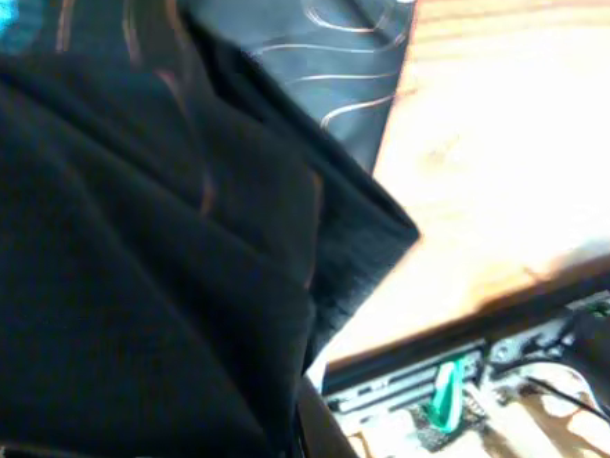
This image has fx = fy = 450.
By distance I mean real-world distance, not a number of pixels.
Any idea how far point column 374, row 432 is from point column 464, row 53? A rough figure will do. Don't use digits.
Twenty-nine centimetres
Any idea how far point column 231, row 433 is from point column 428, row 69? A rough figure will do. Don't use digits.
Twenty-two centimetres
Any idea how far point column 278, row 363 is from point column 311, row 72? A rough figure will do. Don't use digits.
Fourteen centimetres
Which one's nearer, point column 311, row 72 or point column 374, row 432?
Point column 311, row 72
